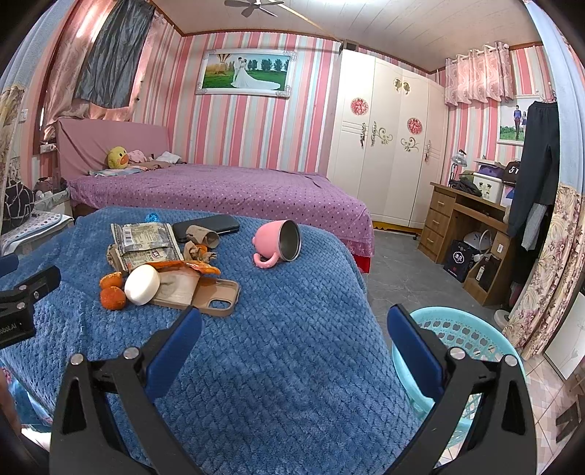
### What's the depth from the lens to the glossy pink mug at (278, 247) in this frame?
390 millimetres

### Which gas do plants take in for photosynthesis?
Carbon dioxide

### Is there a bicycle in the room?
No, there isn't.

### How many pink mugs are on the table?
There is one pink mug.

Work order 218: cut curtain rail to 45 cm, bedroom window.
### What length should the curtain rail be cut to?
45 cm

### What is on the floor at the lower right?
A turquoise plastic basket

